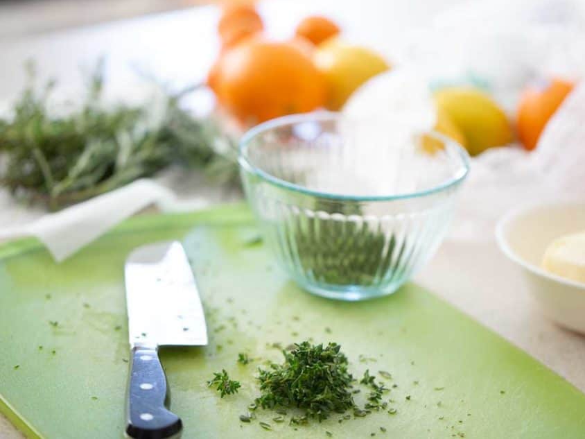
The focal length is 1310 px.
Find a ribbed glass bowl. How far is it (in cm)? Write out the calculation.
Location: (350, 200)
Edge pixels: (241, 176), (450, 219)
Apparent size = √((450 − 241)² + (219 − 176)²) = 213 px
Actual size ≈ 11.9 cm
Distance from the camera = focal length × actual size / apparent size = 1310 × 11.9 / 213 = 73.2 cm
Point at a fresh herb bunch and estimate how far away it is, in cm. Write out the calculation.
Location: (308, 381)
Edge pixels: (259, 385), (353, 378)
Apparent size = √((353 − 259)² + (385 − 378)²) = 94 px
Actual size ≈ 4.6 cm
Distance from the camera = focal length × actual size / apparent size = 1310 × 4.6 / 94 = 64.1 cm
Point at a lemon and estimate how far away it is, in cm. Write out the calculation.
Location: (474, 118)
Edge pixels: (441, 89), (505, 144)
Apparent size = √((505 − 441)² + (144 − 89)²) = 84 px
Actual size ≈ 5.7 cm
Distance from the camera = focal length × actual size / apparent size = 1310 × 5.7 / 84 = 88.9 cm
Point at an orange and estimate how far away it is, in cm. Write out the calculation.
Location: (267, 80)
Edge pixels: (207, 80), (324, 83)
Apparent size = √((324 − 207)² + (83 − 80)²) = 117 px
Actual size ≈ 8.0 cm
Distance from the camera = focal length × actual size / apparent size = 1310 × 8.0 / 117 = 89.6 cm
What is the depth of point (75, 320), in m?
0.691
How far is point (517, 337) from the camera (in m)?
0.710
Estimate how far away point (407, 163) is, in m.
0.797
